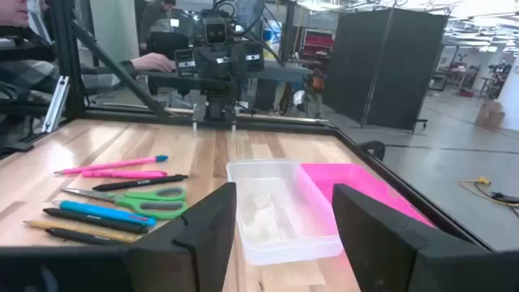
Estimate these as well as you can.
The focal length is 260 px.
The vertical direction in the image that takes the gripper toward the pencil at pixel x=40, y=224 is down.
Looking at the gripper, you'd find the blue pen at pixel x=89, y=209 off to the left in this shot.
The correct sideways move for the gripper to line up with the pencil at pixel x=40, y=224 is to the left.
